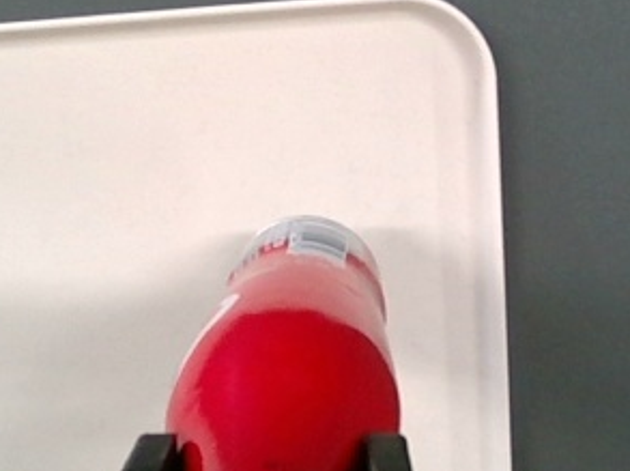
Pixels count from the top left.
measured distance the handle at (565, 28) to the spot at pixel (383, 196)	Not visible
